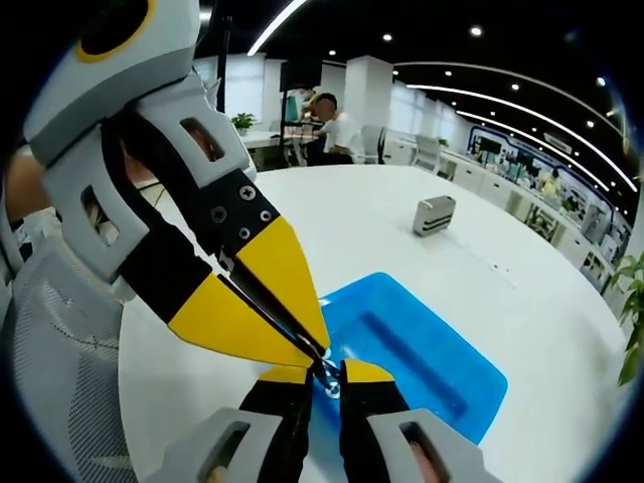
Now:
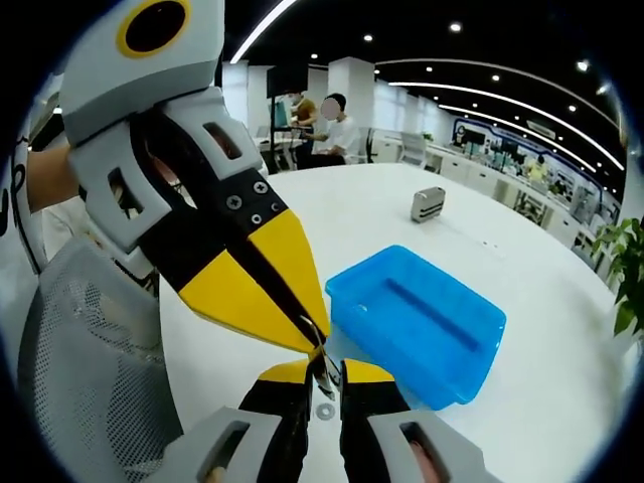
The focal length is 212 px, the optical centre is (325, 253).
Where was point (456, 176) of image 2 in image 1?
[469, 184]
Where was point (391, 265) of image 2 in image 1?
[375, 295]
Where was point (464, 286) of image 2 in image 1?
[460, 335]
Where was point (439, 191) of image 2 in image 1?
[448, 201]
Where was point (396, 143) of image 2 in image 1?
[411, 146]
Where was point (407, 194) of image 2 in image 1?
[411, 203]
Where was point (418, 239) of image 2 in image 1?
[418, 256]
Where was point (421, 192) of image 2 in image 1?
[426, 201]
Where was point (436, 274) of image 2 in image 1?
[427, 314]
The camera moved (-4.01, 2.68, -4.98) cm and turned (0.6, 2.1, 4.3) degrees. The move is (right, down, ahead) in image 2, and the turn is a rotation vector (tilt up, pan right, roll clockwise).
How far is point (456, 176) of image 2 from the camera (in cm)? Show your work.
Match in image 1: (469, 184)
Lens distortion: too large to triangulate
Estimated depth ≈ 234.3 cm
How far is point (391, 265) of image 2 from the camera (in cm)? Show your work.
Match in image 1: (375, 295)
Lens distortion: small
With the camera's turn undone = (375, 295) rotated by (-0.6, -2.1, -4.3) degrees = (370, 293)
Disparity in y = 293 - 265 = 28 px
Pixels from centre = 293 - 253 = 40 px
Depth = (focal length · move down - pixels from centre · move ahead) / disparity = (212 · 2.68 - 40 · (-4.98)) / 28 = (568.16 - (-199.2)) / 28 = 767.36 / 28 = 27.4 cm
